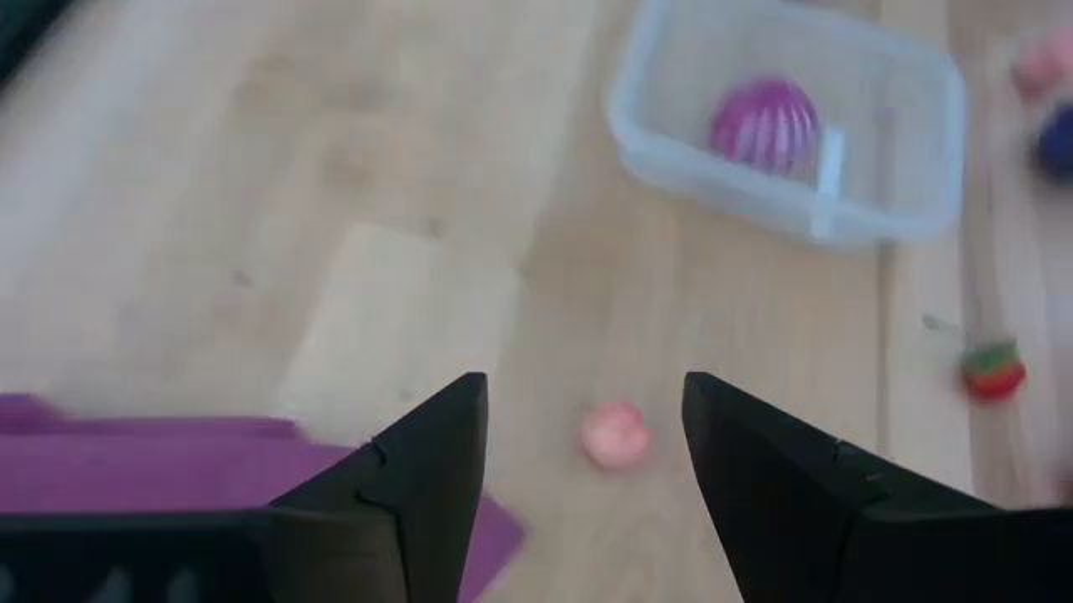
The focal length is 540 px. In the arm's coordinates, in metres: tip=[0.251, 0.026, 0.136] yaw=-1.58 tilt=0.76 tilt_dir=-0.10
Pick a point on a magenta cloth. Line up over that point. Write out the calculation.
Magenta cloth: at (146, 463)
Where the gripper would land: (536, 479)
Gap right in the picture ≈ -0.148 m
Gap up in the picture ≈ 0.001 m
Picture right, in the arm's axes = (cos(yaw), sin(yaw)) = (cos(-1.58), sin(-1.58)) = (-0.009, -1.000)
Picture up, in the arm's axes = (-sin(yaw), cos(yaw)) = (1.000, -0.009)
Move = gap right × picture right + gap up × picture up = -0.148 × (-0.009, -1.000) + 0.001 × (1.000, -0.009) = (0.002, 0.148) m
New position = tip + move = (0.251, 0.026) + (0.002, 0.148) = (0.253, 0.174) m
Length of the move = √(0.002² + 0.148²) = 0.148 m
Lined up already (within 0.02 m)? 0.148 ≥ 0.02, so no
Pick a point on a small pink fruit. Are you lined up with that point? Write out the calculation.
Small pink fruit: at (616, 438)
Where the gripper would land: (536, 479)
Gap right in the picture ≈ 0.037 m
Gap up in the picture ≈ 0.018 m
Picture right, in the arm's axes = (cos(yaw), sin(yaw)) = (cos(-1.58), sin(-1.58)) = (-0.009, -1.000)
Picture up, in the arm's axes = (-sin(yaw), cos(yaw)) = (1.000, -0.009)
Move = gap right × picture right + gap up × picture up = 0.037 × (-0.009, -1.000) + 0.018 × (1.000, -0.009) = (0.018, -0.037) m
New position = tip + move = (0.251, 0.026) + (0.018, -0.037) = (0.269, -0.011) m
Length of the move = √(0.018² + (-0.037)²) = 0.041 m
Lined up (within 0.02 m)? 0.041 ≥ 0.02, so no
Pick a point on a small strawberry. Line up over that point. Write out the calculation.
Small strawberry: at (993, 367)
Where the gripper would land: (536, 479)
Gap right in the picture ≈ 0.222 m
Gap up in the picture ≈ 0.051 m
Picture right, in the arm's axes = (cos(yaw), sin(yaw)) = (cos(-1.58), sin(-1.58)) = (-0.009, -1.000)
Picture up, in the arm's axes = (-sin(yaw), cos(yaw)) = (1.000, -0.009)
Move = gap right × picture right + gap up × picture up = 0.222 × (-0.009, -1.000) + 0.051 × (1.000, -0.009) = (0.049, -0.222) m
New position = tip + move = (0.251, 0.026) + (0.049, -0.222) = (0.300, -0.196) m
Length of the move = √(0.049² + (-0.222)²) = 0.227 m
Lined up already (within 0.02 m)? 0.227 ≥ 0.02, so no
